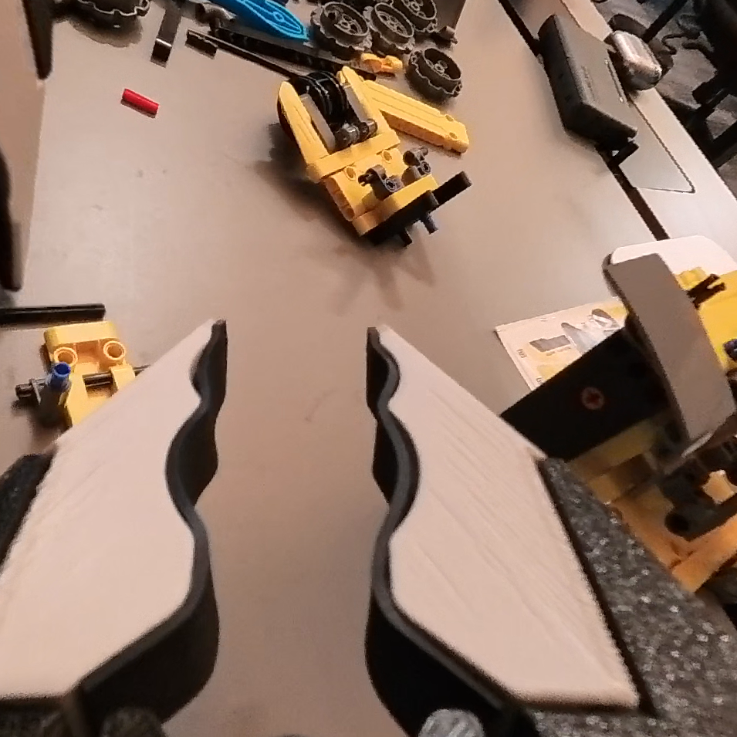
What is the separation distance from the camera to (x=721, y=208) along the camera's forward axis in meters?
0.57

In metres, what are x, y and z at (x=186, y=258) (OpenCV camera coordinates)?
(-0.075, -0.044, 0.247)

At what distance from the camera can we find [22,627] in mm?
64

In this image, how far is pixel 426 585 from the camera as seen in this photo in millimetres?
75

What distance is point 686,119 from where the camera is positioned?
249.1 cm

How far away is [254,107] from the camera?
31.8cm

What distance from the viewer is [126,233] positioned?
0.24 metres

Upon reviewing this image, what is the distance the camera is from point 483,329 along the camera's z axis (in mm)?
322

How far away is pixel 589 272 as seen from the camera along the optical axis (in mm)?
405

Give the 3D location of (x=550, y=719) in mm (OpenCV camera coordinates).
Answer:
(18, 35, 62)

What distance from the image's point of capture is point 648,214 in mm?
493
